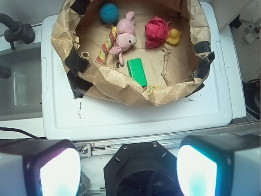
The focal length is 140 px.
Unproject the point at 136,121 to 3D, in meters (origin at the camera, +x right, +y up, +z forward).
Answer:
(0.026, -0.045, 0.285)

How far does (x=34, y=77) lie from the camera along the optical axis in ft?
0.97

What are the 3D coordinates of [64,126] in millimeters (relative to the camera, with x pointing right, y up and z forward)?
(-128, -57, 285)

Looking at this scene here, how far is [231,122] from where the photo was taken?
285 mm

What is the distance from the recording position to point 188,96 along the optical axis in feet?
0.95

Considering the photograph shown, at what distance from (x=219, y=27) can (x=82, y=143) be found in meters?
0.41

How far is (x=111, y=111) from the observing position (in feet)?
0.94

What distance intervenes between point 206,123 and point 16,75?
0.45 m

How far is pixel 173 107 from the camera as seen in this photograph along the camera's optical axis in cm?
28.7

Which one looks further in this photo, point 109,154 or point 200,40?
point 109,154

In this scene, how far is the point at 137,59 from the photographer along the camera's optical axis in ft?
0.93

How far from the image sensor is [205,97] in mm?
289

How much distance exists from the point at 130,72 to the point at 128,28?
3.54 inches

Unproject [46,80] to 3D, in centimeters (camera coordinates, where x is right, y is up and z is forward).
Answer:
(-17.1, 4.3, 29.3)

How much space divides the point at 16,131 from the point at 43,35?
0.748ft

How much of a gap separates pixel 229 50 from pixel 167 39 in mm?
159

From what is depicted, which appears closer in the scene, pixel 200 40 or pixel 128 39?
pixel 200 40

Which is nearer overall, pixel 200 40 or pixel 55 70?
pixel 200 40

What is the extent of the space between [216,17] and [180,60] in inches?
5.63

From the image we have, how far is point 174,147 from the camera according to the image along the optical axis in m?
0.28

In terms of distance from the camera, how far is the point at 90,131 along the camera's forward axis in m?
0.28
